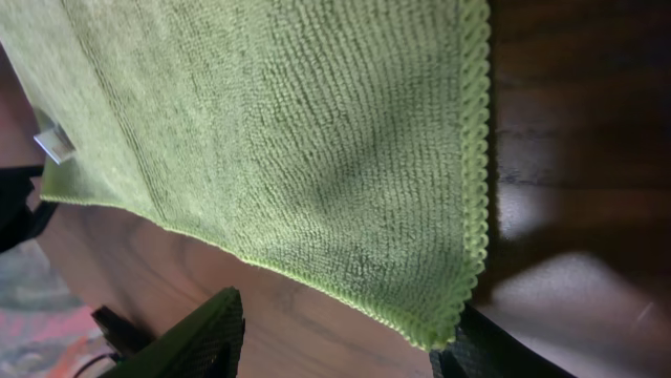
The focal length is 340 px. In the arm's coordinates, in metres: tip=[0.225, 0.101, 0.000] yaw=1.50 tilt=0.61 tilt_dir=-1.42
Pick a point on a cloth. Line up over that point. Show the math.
Cloth: pixel (271, 121)
Spot straight below the gripper: (349, 291)
Error right in the image ≈ -0.030 m
Error up in the image ≈ 0.045 m
Image right, in the arm's axes = (cos(yaw), sin(yaw)) = (cos(1.50), sin(1.50)) = (0.071, 0.997)
Image up, in the arm's axes = (-sin(yaw), cos(yaw)) = (-0.997, 0.071)
Move = error right × image right + error up × image up = -0.030 × (0.071, 0.997) + 0.045 × (-0.997, 0.071) = (-0.047, -0.027) m
Target = tip + move = (0.225, 0.101) + (-0.047, -0.027) = (0.178, 0.074) m
Distance to move = √((-0.047)² + (-0.027)²) = 0.054 m
Lined up before moving (within 0.02 m)? 0.054 ≥ 0.02, so no
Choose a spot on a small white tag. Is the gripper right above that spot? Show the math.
Small white tag: pixel (52, 140)
Spot straight below the gripper: (349, 291)
Error right in the image ≈ -0.235 m
Error up in the image ≈ -0.011 m (measured parallel to the ground, though from here the point appears above the landing spot)
Image right, in the arm's axes = (cos(yaw), sin(yaw)) = (cos(1.50), sin(1.50)) = (0.071, 0.997)
Image up, in the arm's axes = (-sin(yaw), cos(yaw)) = (-0.997, 0.071)
Move = error right × image right + error up × image up = -0.235 × (0.071, 0.997) + (-0.011) × (-0.997, 0.071) = (-0.006, -0.235) m
Target = tip + move = (0.225, 0.101) + (-0.006, -0.235) = (0.219, -0.134) m
Distance to move = √((-0.006)² + (-0.235)²) = 0.235 m
Lined up (within 0.02 m)? 0.235 ≥ 0.02, so no
